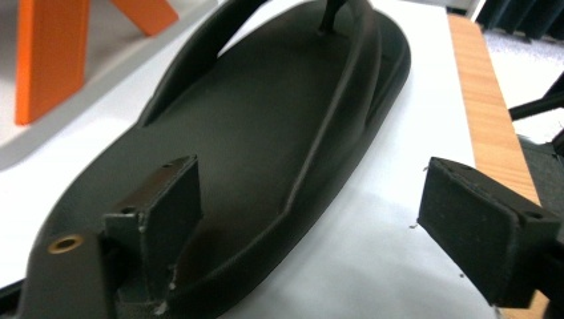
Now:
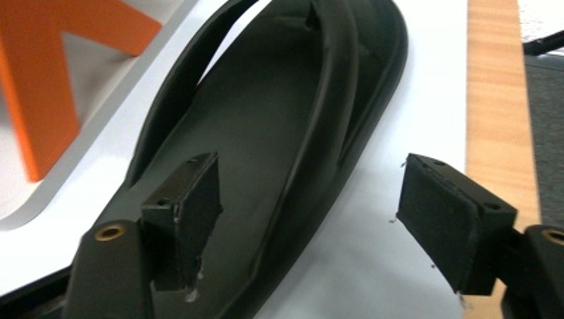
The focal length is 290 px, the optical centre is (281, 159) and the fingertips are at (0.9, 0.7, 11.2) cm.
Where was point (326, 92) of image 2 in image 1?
[357, 63]
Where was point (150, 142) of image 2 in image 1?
[169, 91]
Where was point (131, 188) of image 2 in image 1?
[144, 127]
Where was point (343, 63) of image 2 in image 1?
[371, 43]
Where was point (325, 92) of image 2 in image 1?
[356, 62]
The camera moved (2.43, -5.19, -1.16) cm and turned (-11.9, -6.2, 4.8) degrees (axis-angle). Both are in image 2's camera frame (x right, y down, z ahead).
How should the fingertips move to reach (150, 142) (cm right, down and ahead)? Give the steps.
Match in image 1: (169, 91)
Lens distortion: small
With the camera's turn undone = (169, 91) rotated by (11.9, 6.2, -4.8) degrees = (189, 36)
Disparity in y = 36 − 142 = -106 px
Pixels from centre = 36 − 159 = -123 px
Depth = (focal length × move down − pixels from centre × move ahead) ÷ disparity = (290 × (-5.19) − (-123) × (-1.16)) ÷ (-106) = (-1505.1 − 142.68) ÷ (-106) = -1647.78 ÷ (-106) = 15.5 cm
Right of the camera = (x − centre x) × depth ÷ focal length = (150 − 281) × 15.5 ÷ 290 = -7.0 cm
Down from the camera = (y − centre y) × depth ÷ focal length = (142 − 159) × 15.5 ÷ 290 = -0.9 cm
From the fingertips = (right, down, depth) − fingertips = (-7.0, -0.9, 15.5) − (0.9, 0.7, 11.2) = (-7.9, -1.6, 4.3) cm
If I closed now, would that point be between the fingertips? no
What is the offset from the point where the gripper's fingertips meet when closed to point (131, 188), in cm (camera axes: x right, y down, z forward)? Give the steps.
Match in image 1: (144, 127)
Lens distortion: small
With the camera's turn undone = (144, 127) rotated by (11.9, 6.2, -4.8) degrees = (171, 77)
Disparity in y = 77 − 188 = -111 px
Pixels from centre = 77 − 159 = -82 px
Depth = (focal length × move down − pixels from centre × move ahead) ÷ disparity = (290 × (-5.19) − (-82) × (-1.16)) ÷ (-111) = (-1505.1 − 95.12) ÷ (-111) = -1600.22 ÷ (-111) = 14.4 cm
Right of the camera = (x − centre x) × depth ÷ focal length = (131 − 281) × 14.4 ÷ 290 = -7.4 cm
Down from the camera = (y − centre y) × depth ÷ focal length = (188 − 159) × 14.4 ÷ 290 = 1.4 cm
From the fingertips = (right, down, depth) − fingertips = (-7.4, 1.4, 14.4) − (0.9, 0.7, 11.2) = (-8.3, 0.7, 3.2) cm
If I closed now, would that point be between the fingertips? no
